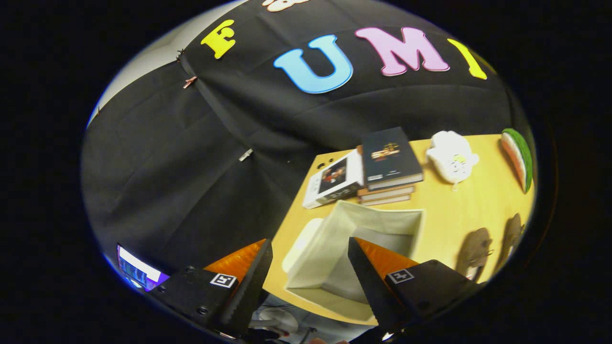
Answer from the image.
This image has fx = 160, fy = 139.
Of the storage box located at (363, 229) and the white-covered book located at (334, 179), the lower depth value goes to the storage box.
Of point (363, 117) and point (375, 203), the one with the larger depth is point (363, 117).
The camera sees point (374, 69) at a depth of 45 cm.
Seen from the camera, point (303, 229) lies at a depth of 56 cm.
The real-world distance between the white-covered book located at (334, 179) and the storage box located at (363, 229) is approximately 22 cm.
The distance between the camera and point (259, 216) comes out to 93 cm.
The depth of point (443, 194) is 35 cm.
